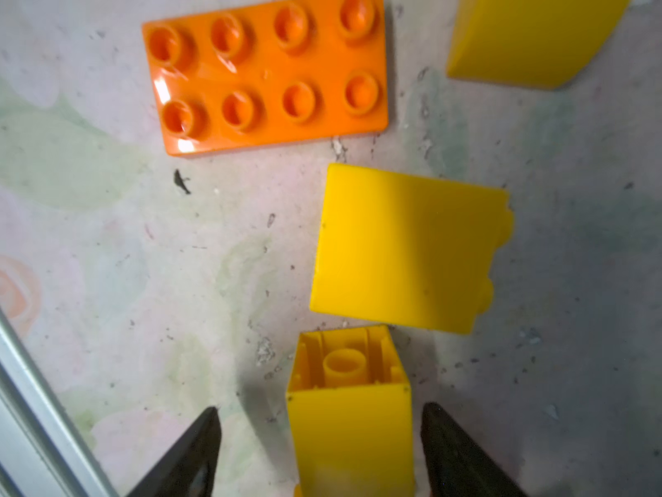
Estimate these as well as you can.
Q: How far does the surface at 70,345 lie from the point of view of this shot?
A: 101 millimetres.
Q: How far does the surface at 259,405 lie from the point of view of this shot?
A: 106 millimetres.
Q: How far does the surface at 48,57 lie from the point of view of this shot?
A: 82 millimetres.
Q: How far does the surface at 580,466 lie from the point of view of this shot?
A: 111 millimetres.
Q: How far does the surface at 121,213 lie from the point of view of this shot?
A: 91 millimetres.
